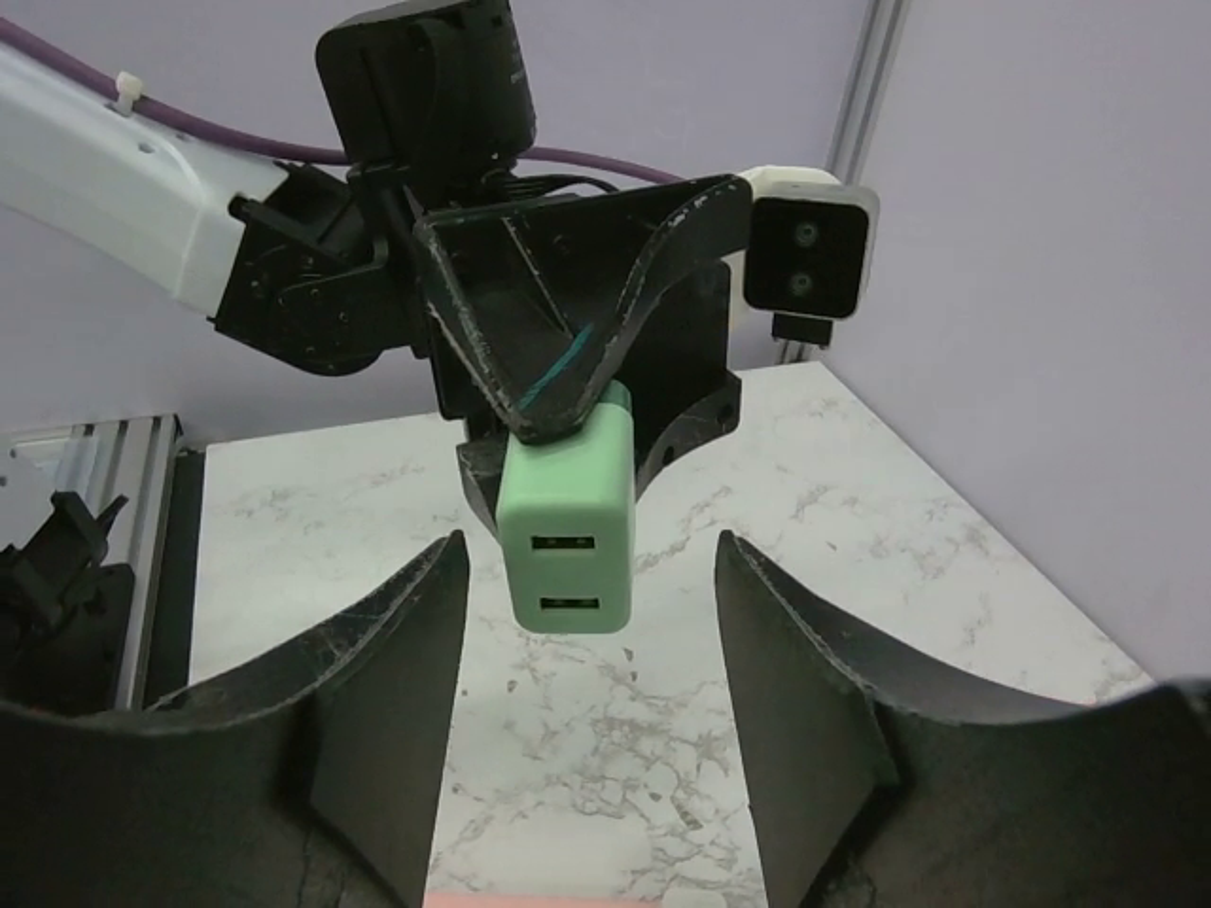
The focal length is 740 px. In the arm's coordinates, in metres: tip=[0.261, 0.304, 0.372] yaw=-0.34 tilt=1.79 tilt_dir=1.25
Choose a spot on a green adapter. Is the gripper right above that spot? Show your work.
Green adapter: pixel (564, 509)
Going straight down, the gripper lands at: (592, 558)
Error right in the image ≈ -0.007 m
Error up in the image ≈ -0.001 m
Image right, in the arm's axes = (cos(yaw), sin(yaw)) = (cos(-0.34), sin(-0.34)) = (0.943, -0.333)
Image up, in the arm's axes = (-sin(yaw), cos(yaw)) = (0.333, 0.943)
Move = error right × image right + error up × image up = -0.007 × (0.943, -0.333) + (-0.001) × (0.333, 0.943) = (-0.007, 0.001) m
Goal = tip + move = (0.261, 0.304) + (-0.007, 0.001) = (0.254, 0.305) m
Distance to move = √((-0.007)² + 0.001²) = 0.007 m
Lined up (within 0.02 m)? 0.007 < 0.02, so yes
